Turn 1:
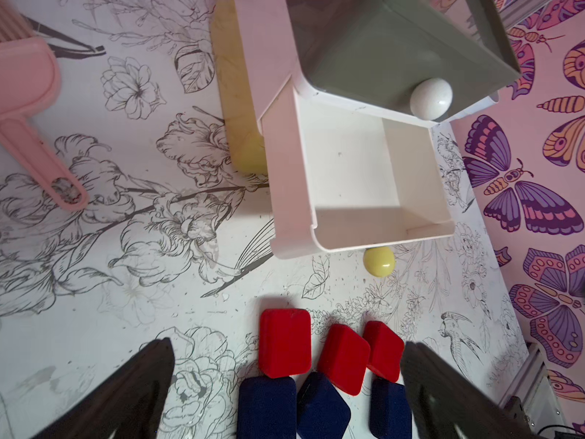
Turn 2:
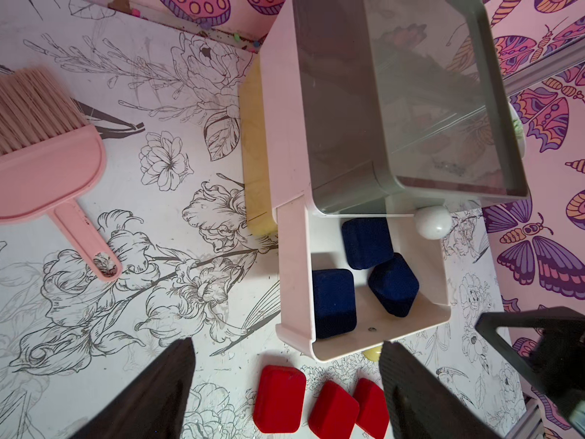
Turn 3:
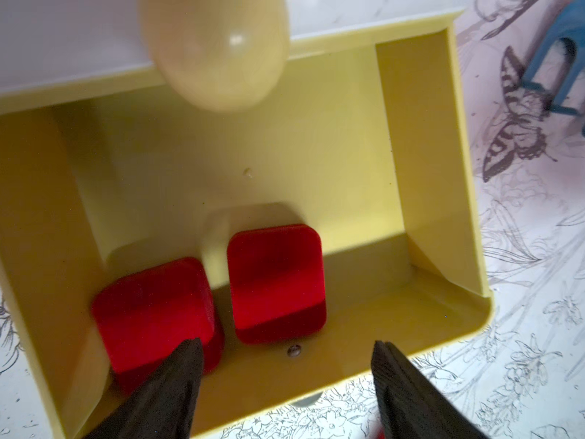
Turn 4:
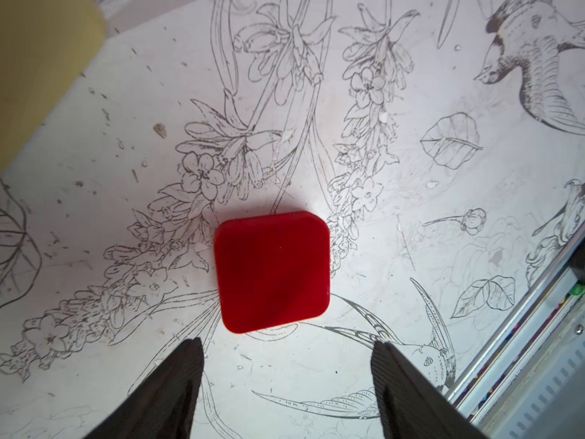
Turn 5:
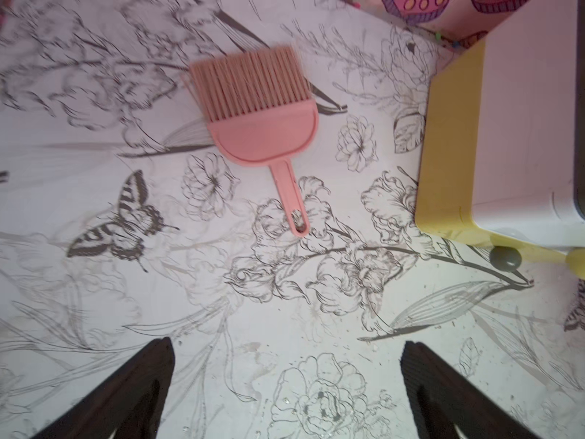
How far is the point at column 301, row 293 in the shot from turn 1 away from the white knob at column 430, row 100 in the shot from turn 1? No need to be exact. 22 cm.
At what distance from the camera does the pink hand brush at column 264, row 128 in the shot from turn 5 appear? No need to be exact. 26 cm.
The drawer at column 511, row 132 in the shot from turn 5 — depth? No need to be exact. 22 cm.
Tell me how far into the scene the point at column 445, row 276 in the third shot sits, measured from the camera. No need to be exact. 14 cm.
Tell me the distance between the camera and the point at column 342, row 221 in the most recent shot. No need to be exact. 28 cm.
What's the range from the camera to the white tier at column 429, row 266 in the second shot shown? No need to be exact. 30 cm.
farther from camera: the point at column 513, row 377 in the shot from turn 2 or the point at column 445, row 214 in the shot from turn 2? The point at column 513, row 377 in the shot from turn 2.
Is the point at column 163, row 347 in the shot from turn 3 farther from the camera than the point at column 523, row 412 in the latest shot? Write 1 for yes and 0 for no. 0
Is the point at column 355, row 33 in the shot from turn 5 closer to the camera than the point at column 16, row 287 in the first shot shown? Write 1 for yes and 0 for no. 0
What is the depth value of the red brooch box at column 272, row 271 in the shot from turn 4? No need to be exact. 12 cm.
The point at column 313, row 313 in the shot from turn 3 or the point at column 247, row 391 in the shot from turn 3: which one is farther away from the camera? The point at column 313, row 313 in the shot from turn 3.
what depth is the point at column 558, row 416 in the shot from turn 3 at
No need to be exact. 21 cm.
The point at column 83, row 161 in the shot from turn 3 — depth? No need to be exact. 13 cm.
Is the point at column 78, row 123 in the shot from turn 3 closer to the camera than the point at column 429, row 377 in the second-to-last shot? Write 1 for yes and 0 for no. 1
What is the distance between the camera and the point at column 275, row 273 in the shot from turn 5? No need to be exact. 26 cm.
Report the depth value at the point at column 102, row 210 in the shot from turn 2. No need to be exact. 24 cm.
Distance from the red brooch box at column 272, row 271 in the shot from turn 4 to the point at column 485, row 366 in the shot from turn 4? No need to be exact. 23 cm.
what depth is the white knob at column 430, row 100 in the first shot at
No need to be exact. 19 cm.
